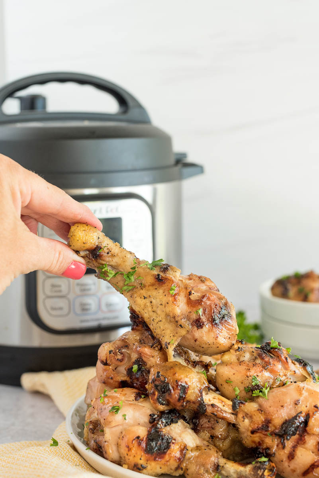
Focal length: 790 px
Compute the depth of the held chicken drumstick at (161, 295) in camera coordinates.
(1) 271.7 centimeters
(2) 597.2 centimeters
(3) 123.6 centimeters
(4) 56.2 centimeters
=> 4
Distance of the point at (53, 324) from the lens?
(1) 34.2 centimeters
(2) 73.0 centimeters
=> 2
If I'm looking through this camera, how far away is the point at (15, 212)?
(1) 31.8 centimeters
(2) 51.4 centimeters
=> 2
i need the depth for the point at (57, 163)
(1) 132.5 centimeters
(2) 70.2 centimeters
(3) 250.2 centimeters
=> 2
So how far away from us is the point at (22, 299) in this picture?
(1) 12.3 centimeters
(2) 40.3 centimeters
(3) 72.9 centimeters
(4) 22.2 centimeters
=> 3
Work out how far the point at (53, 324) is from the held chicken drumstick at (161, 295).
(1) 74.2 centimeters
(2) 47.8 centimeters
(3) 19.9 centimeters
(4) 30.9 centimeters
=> 3
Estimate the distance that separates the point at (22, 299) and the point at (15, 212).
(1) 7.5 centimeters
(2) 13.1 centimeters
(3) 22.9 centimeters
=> 3
